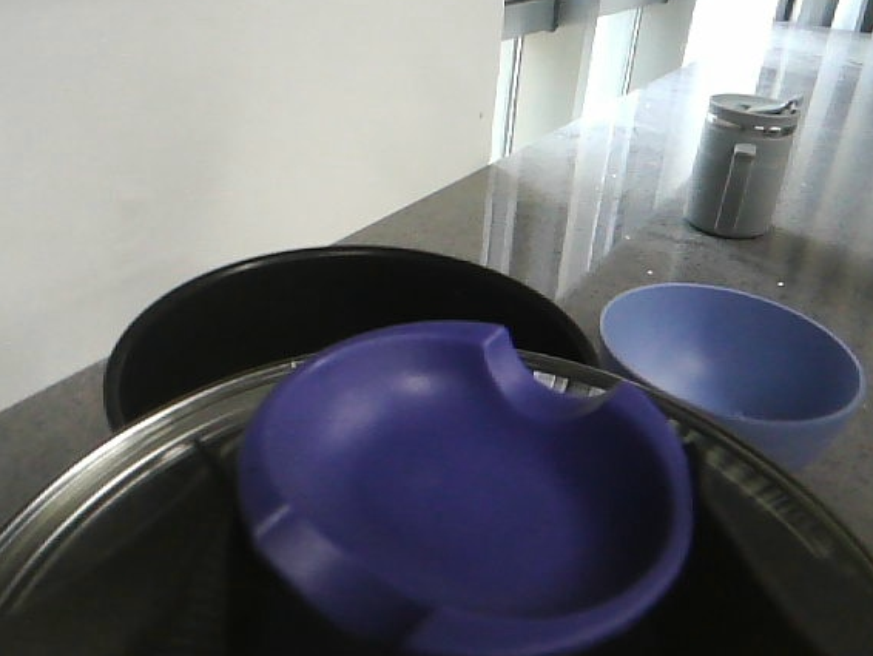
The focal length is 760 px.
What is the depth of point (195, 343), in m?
0.312
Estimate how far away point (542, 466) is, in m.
0.115
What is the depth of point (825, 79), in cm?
148.8
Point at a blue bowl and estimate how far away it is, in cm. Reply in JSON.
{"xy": [739, 355], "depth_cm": 49.7}
